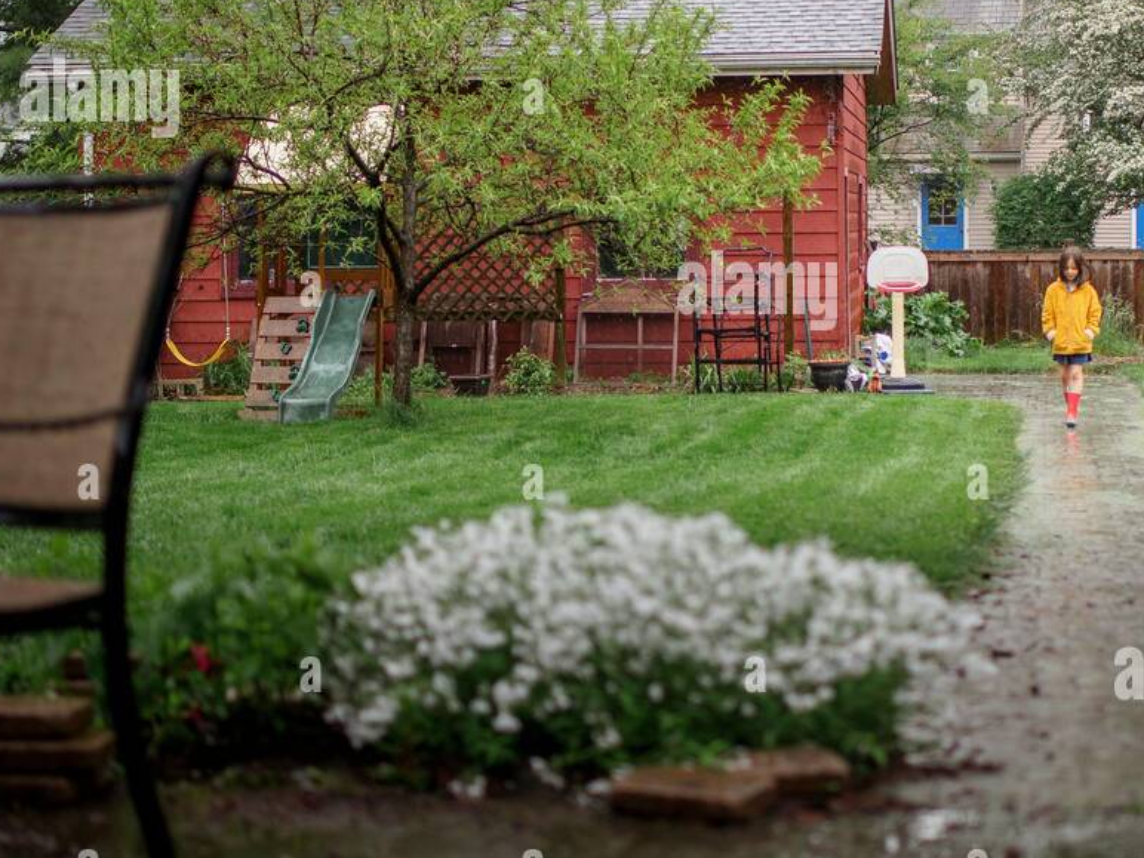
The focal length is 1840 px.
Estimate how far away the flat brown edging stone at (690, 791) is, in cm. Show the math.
Edge pixels: (608, 786), (776, 800)
Real span ≈ 37.2 cm
Apparent span = √((776 - 608)² + (800 - 786)²) = 169 px
Distance = focal length · real span / apparent span = 1840 · 37.2 / 169 = 405.0 cm
